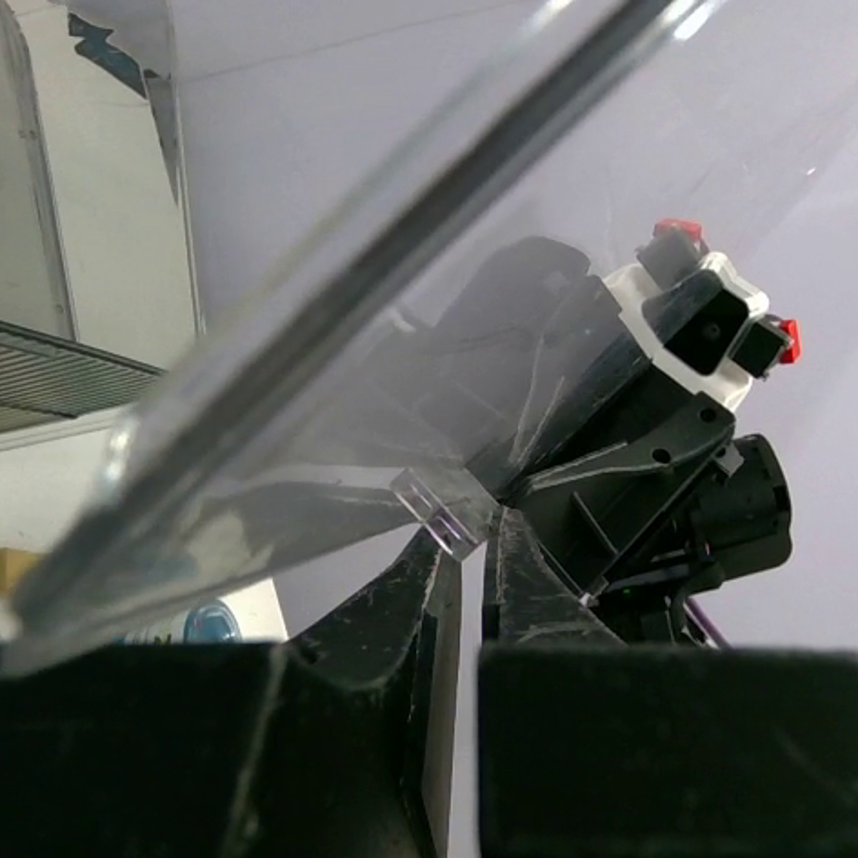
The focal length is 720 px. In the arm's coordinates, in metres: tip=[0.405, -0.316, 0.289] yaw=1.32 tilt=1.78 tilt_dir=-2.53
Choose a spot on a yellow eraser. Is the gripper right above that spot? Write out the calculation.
Yellow eraser: at (2, 564)
Going straight down, the gripper lands: left of the image
Offset right in the image ≈ -0.022 m, ignoring height (the point only appears right of the landing spot because of the viewpoint)
Offset up in the image ≈ 0.191 m
Image right, in the arm's axes = (cos(yaw), sin(yaw)) = (cos(1.32), sin(1.32)) = (0.248, 0.969)
Image up, in the arm's axes = (-sin(yaw), cos(yaw)) = (-0.969, 0.248)
Move = offset right × image right + offset up × image up = -0.022 × (0.248, 0.969) + 0.191 × (-0.969, 0.248) = (-0.191, 0.026) m
Target = tip + move = (0.405, -0.316) + (-0.191, 0.026) = (0.214, -0.290) m
Length of the move = √((-0.191)² + 0.026²) = 0.193 m
Lined up (within 0.02 m)? 0.193 ≥ 0.02, so no
